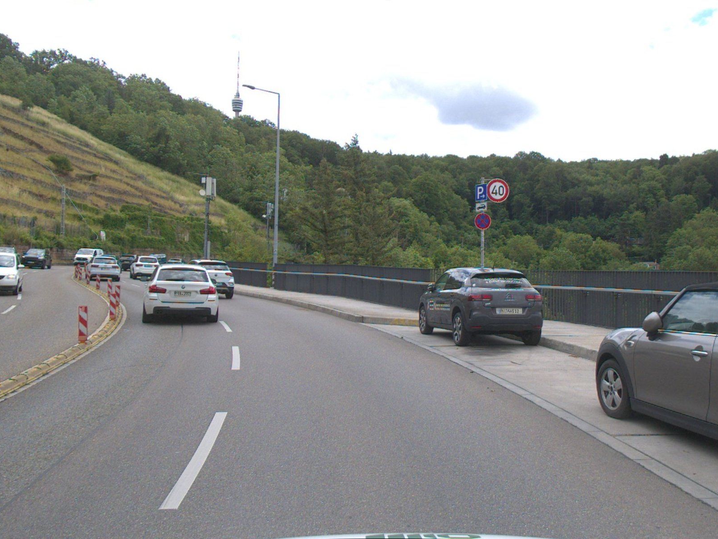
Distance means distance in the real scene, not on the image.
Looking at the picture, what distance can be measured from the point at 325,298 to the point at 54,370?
18.6 metres

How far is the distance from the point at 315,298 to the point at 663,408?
22.5 meters

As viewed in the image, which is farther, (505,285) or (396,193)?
(396,193)

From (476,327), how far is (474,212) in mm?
5677

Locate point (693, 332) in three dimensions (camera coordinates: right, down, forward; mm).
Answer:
(2946, 526, 6278)

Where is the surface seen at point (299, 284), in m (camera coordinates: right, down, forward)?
(-2.92, 0.69, 35.56)

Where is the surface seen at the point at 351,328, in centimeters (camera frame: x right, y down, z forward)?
(-18, 137, 1774)

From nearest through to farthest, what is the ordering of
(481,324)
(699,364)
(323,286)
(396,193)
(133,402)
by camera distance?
(699,364) → (133,402) → (481,324) → (323,286) → (396,193)

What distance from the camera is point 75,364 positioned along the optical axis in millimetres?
11226

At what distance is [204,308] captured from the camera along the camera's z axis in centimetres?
1753

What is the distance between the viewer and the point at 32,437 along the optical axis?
659 centimetres

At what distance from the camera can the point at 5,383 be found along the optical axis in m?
8.81

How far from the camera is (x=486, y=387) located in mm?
9169

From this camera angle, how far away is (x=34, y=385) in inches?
366

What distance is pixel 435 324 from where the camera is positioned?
1649 cm

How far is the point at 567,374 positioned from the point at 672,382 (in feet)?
12.5

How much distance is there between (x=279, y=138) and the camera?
1564 inches

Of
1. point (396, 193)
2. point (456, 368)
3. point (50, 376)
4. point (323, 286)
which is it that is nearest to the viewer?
point (50, 376)

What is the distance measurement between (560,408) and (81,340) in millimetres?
10247

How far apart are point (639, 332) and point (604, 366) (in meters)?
0.77

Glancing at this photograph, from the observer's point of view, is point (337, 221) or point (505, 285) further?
point (337, 221)

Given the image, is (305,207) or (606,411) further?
(305,207)

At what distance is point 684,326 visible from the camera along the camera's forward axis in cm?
646
